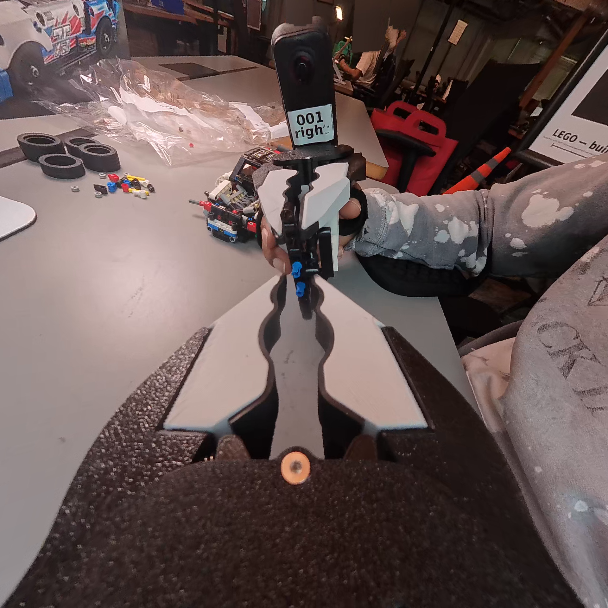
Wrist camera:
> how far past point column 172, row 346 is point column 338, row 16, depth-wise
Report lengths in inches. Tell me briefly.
The gap is 151.5 inches.
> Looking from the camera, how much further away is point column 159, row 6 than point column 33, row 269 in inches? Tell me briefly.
By about 89.2 inches.
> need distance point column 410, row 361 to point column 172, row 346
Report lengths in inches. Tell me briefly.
Looks like 7.7 inches.
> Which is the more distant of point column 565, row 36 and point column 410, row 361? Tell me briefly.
Point column 565, row 36, by depth.
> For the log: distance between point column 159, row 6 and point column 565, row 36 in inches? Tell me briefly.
Around 235.1 inches, point to point.
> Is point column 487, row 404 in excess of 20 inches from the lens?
No.
